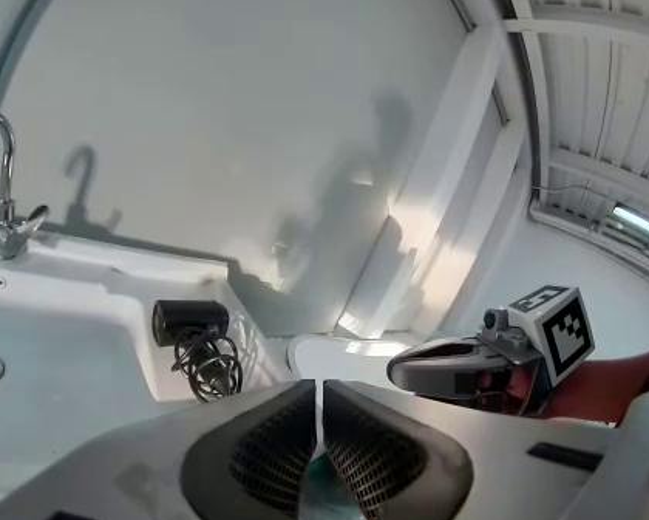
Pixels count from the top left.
Query: What distance is there between the surface at (351,279) and the surface at (354,249)?
Result: 17.5 cm
Query: What is the distance between the camera and the surface at (349,319)?
Result: 129.1 cm
Query: What's the depth of the surface at (260,347) in this frame?
Result: 40.0 cm
Query: Estimate the real-world distance between the surface at (485,277) and the surface at (349,319).
Result: 198.7 cm
Query: which is nearer, the surface at (354,249) or the surface at (220,229)
Result: The surface at (220,229)
Query: Is the gap between the camera and the surface at (351,279) smaller than 62 cm? True or false?
Result: False
Query: Distance of the surface at (485,277) from the lens?
Result: 235.4 cm
Query: Please tell me the depth of the surface at (189,157) as seen from the camera.
Result: 53.8 cm
